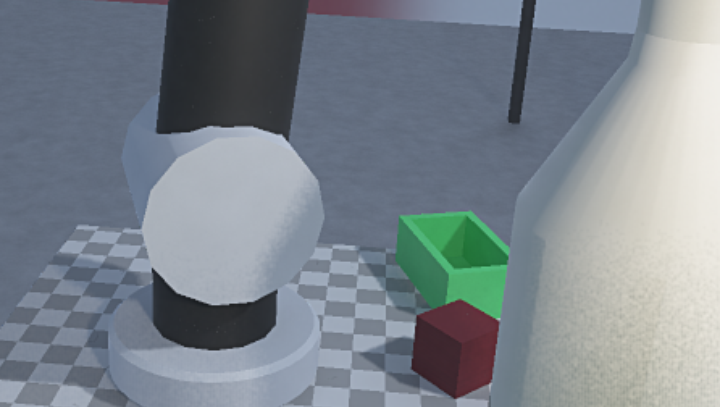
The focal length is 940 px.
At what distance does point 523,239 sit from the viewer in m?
0.306

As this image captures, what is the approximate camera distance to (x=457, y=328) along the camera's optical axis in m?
0.618

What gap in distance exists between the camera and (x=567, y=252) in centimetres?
28.7

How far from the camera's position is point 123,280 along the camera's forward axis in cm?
73.3

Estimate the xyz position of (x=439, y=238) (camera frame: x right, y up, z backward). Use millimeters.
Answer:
(67, -29, -795)

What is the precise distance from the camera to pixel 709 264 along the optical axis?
274 mm

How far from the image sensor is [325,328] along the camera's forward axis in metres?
0.688

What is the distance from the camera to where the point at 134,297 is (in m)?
0.639

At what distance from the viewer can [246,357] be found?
0.581 metres

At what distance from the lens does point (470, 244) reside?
0.791 metres

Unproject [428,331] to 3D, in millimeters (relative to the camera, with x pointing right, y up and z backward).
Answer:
(45, -84, -624)
